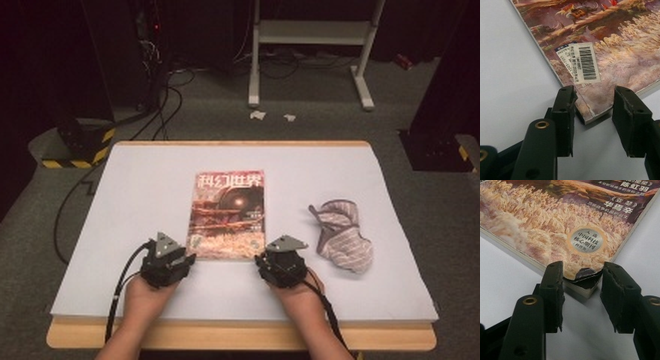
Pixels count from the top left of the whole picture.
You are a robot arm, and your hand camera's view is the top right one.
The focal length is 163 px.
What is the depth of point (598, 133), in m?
0.105
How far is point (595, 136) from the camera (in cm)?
10.4
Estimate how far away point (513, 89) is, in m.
0.121
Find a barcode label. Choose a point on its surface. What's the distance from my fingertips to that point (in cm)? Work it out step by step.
Where the fingertips would meet: pixel (592, 101), depth ≈ 11.4 cm
Barcode label: pixel (582, 64), depth ≈ 12.7 cm
Ahead = object depth − fingertip depth = 12.7 − 11.4 = 1.3 cm
Right of the fingertips ≈ -0.6 cm
Down from the fingertips ≈ -2.8 cm
Straight-line distance = √(ahead² + right² + down²) = √(1.3² + (-0.6)² + (-2.8)²) = 3.1 cm
